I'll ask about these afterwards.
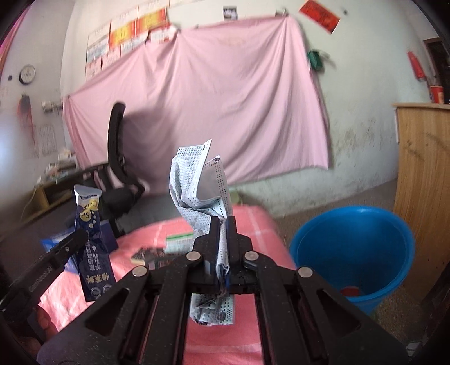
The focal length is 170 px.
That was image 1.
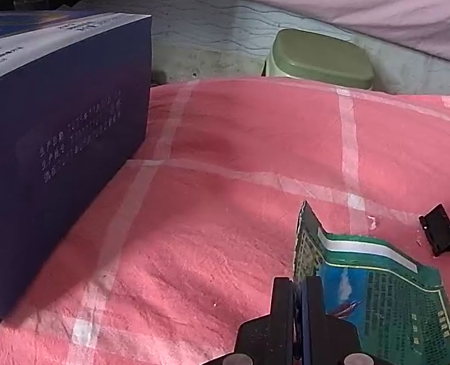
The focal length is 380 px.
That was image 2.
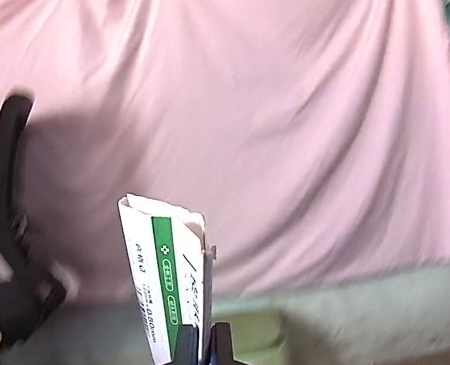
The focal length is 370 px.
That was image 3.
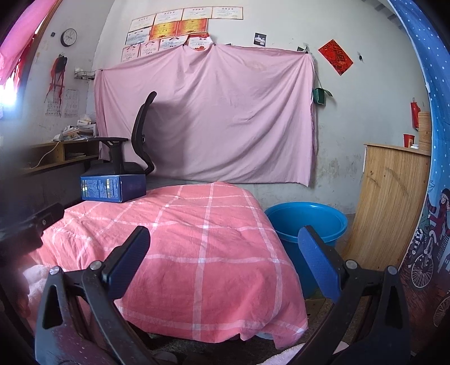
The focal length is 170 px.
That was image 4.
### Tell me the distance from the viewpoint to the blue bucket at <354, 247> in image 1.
31.9 cm

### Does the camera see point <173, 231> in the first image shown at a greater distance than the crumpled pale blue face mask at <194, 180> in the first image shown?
Yes

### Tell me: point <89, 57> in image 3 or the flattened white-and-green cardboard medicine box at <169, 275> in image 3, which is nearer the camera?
The flattened white-and-green cardboard medicine box at <169, 275> in image 3

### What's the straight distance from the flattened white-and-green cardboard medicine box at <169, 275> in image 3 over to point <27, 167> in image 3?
107.8 cm

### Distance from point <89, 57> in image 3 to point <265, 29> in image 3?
50.8 cm

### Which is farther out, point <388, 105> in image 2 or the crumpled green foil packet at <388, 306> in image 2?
Point <388, 105> in image 2

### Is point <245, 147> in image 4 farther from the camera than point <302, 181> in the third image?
Yes

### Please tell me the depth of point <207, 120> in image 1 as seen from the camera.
99.9 cm

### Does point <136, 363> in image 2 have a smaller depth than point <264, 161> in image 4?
Yes

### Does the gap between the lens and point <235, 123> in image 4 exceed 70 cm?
Yes

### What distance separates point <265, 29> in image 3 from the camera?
98.1 cm

